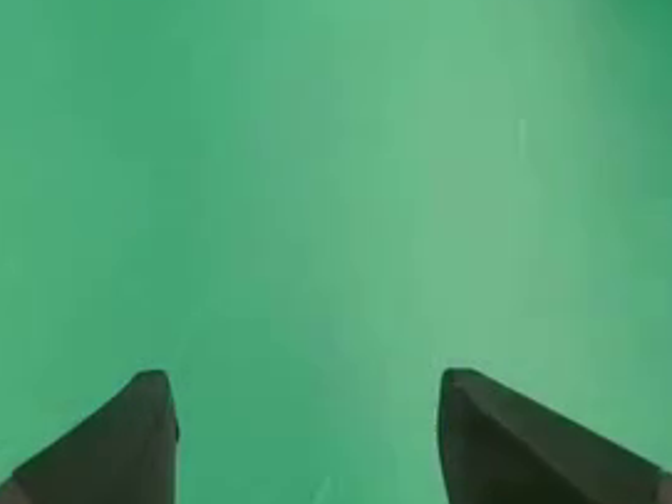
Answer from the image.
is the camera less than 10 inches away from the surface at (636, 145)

No.

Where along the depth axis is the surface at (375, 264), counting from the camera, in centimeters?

About 33.2 centimeters.

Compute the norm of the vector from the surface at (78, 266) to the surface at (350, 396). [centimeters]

About 12.4 centimeters.

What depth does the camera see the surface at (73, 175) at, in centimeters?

About 33.6 centimeters.

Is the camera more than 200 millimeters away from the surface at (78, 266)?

Yes.

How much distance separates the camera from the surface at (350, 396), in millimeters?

About 320 millimeters.

